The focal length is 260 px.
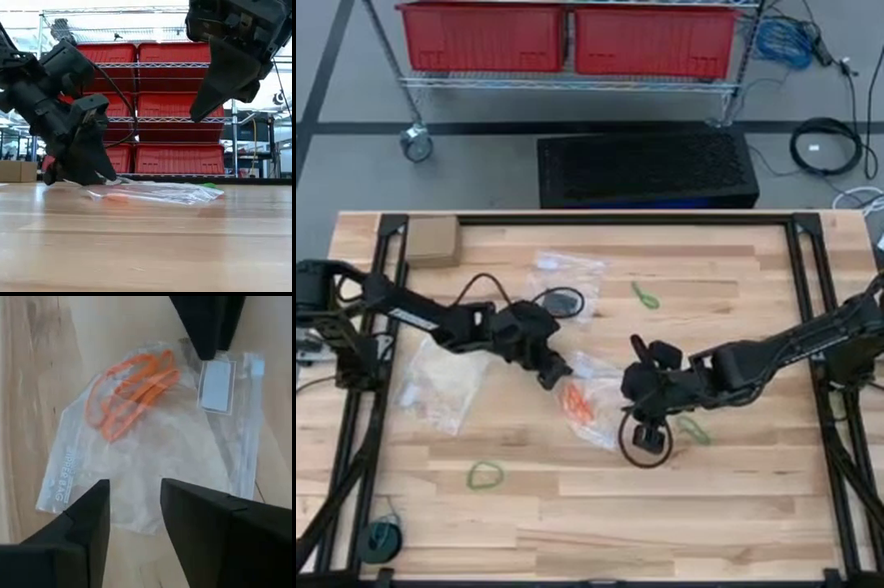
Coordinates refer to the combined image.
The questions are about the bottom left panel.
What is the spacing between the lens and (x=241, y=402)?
22.7 cm

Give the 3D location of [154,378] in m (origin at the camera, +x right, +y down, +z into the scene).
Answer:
(0.007, -0.055, 0.232)

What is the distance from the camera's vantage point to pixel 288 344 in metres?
0.246

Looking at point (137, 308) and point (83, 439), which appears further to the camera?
point (137, 308)

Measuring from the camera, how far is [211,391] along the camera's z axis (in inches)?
9.05

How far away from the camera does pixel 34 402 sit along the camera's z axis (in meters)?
0.222

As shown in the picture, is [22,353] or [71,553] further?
[22,353]

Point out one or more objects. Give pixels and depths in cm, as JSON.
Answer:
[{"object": "white label", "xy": [216, 384], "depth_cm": 23.2}]

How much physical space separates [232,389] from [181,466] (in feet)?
0.265

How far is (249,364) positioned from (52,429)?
0.178 m

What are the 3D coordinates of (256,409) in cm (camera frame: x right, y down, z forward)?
(8.8, -2.7, 22.6)

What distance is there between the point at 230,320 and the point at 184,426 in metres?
0.098

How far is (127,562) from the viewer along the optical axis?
0.609 feet

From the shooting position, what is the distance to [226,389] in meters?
0.231

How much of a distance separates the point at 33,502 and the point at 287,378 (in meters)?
0.231

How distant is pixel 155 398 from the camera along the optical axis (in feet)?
0.742

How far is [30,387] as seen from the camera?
22.7cm

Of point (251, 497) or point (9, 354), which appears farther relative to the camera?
point (9, 354)
